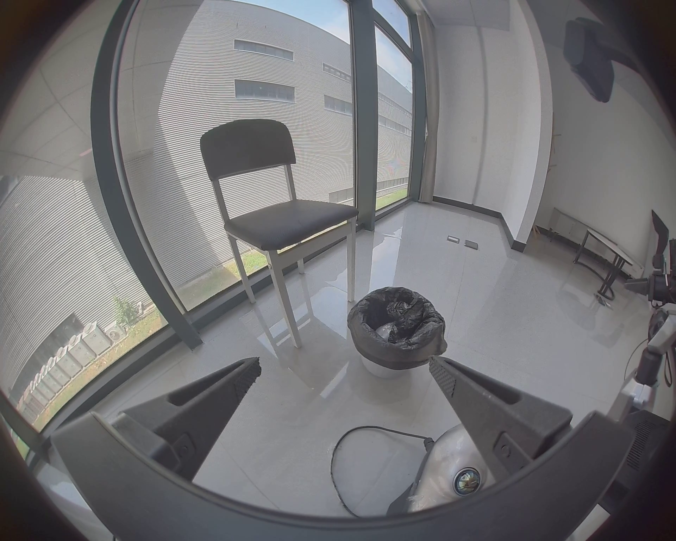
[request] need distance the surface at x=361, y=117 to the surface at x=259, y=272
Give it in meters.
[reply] ~1.311 m
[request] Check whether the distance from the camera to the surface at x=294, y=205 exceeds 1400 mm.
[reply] No
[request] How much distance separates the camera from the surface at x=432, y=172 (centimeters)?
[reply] ~218.8 cm
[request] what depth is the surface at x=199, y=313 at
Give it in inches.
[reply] ~27.9 in
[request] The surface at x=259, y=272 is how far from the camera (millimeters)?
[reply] ~968 mm
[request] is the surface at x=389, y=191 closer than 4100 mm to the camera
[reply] Yes
